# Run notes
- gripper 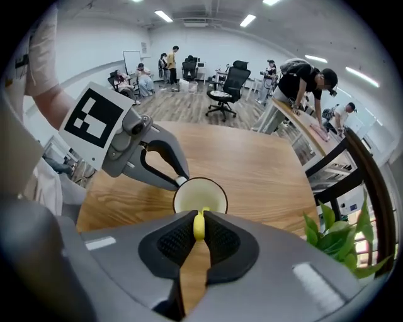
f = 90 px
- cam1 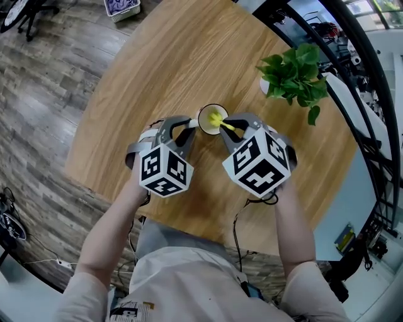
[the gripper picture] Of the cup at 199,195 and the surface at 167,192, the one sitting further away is the surface at 167,192.
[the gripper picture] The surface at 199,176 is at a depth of two hundred sixty-one millimetres.
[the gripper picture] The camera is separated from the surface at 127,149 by one hundred twenty millimetres.
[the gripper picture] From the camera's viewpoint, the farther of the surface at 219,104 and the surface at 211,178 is the surface at 219,104.
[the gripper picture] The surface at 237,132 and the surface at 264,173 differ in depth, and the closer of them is the surface at 264,173.
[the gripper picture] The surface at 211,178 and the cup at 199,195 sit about one hundred twenty-four millimetres from each other.
